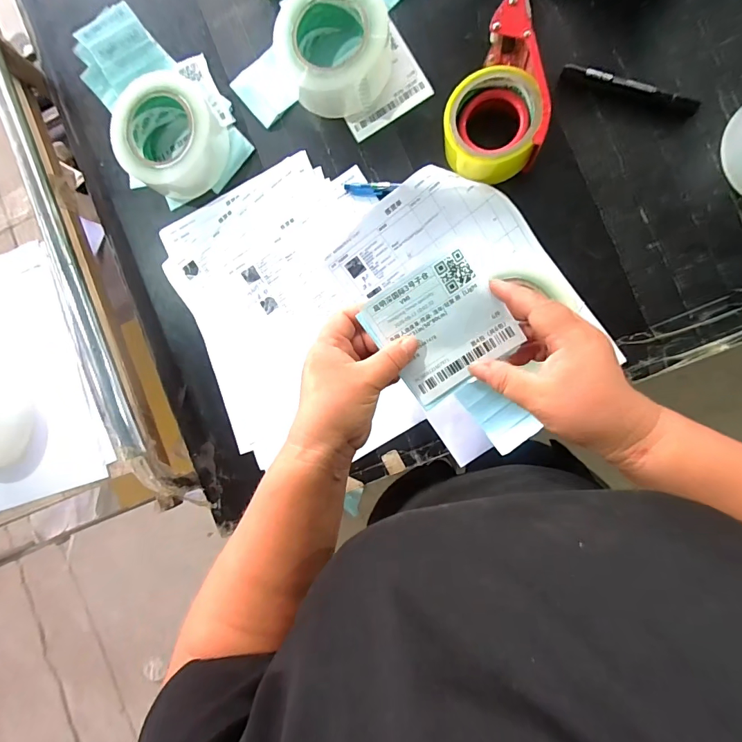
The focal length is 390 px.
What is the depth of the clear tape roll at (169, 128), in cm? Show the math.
Edges: (171, 70), (172, 199)
Physical span across the line of sight ≈ 15.5 cm
Span in the image = √((172 − 171)² + (199 − 70)²) = 129 px
Distance = focal length × physical span ÷ span in the image = 390 × 15.5 ÷ 129 = 46.9 cm
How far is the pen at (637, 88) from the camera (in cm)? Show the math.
Edges: (562, 70), (697, 111)
Physical span across the line of sight ≈ 14.4 cm
Span in the image = √((697 − 562)² + (111 − 70)²) = 141 px
Distance = focal length × physical span ÷ span in the image = 390 × 14.4 ÷ 141 = 39.8 cm
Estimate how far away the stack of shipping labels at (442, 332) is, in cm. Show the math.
Edges: (397, 280), (470, 379)
Physical span across the line of sight ≈ 9.9 cm
Span in the image = √((470 − 397)² + (379 − 280)²) = 123 px
Distance = focal length × physical span ÷ span in the image = 390 × 9.9 ÷ 123 = 31.4 cm
